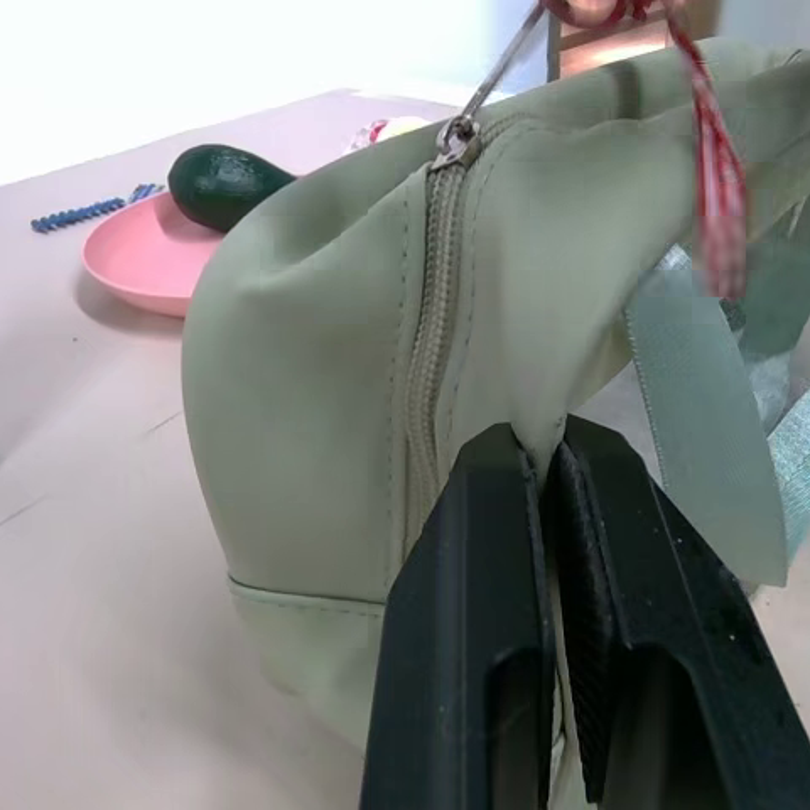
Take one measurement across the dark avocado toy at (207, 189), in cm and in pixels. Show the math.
Real size ≈ 6.2 cm
Endpoints: (180, 211), (254, 154)
Apparent size = √((254 - 180)² + (211 - 154)²) = 93 px
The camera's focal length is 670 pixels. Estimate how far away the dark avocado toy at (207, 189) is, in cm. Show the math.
Depth = focal length · real size / apparent size = 670 · 6.2 / 93 = 44.7 cm
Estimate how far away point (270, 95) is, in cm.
76.4
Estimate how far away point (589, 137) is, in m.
0.102
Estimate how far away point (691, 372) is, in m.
0.111
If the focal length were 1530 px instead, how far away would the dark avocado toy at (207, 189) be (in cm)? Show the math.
Depth = focal length · real size / apparent size = 1530 · 6.2 / 93 = 102.0 cm
